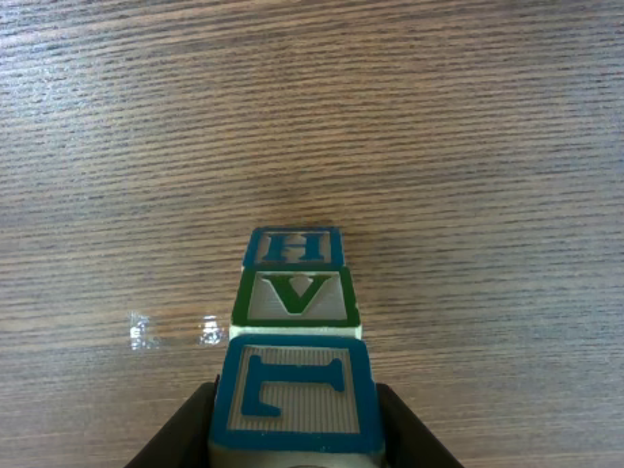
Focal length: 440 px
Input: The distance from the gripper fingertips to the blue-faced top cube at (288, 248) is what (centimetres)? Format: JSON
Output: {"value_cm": 4.9}
